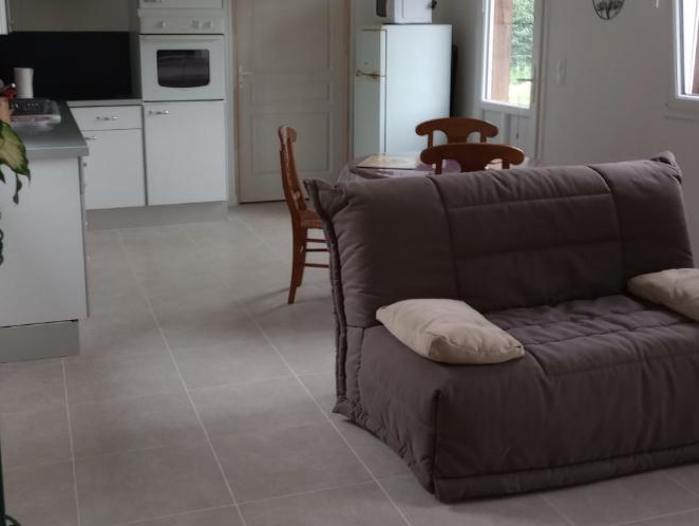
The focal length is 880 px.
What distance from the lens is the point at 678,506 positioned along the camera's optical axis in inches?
107

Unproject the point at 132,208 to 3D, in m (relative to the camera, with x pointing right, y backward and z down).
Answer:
(-1.57, -6.33, -0.39)

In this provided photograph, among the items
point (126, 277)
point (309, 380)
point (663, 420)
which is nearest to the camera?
point (663, 420)

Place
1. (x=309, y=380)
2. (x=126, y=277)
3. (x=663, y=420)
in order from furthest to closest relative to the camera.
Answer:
(x=126, y=277)
(x=309, y=380)
(x=663, y=420)

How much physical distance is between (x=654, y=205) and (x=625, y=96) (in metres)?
1.71

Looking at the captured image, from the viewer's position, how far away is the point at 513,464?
271cm

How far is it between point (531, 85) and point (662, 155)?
229 centimetres

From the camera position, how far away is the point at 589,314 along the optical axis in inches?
121

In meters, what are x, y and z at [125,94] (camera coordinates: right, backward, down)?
(-1.67, -6.45, -1.25)

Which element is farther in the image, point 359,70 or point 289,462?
point 359,70

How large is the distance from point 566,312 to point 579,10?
2711mm

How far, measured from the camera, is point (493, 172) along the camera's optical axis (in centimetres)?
318

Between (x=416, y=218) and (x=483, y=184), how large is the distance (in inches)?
12.0

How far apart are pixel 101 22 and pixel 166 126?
3.09ft

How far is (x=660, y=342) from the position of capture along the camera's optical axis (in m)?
2.85

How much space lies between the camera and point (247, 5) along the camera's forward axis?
6.73 m

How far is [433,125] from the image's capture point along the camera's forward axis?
188 inches

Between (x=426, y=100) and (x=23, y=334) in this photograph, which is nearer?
(x=23, y=334)

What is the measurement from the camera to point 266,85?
6953 millimetres

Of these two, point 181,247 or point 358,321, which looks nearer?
point 358,321

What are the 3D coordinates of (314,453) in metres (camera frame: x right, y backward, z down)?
(-0.12, -3.02, 0.64)

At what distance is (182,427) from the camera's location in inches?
127

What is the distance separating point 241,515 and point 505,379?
879 millimetres
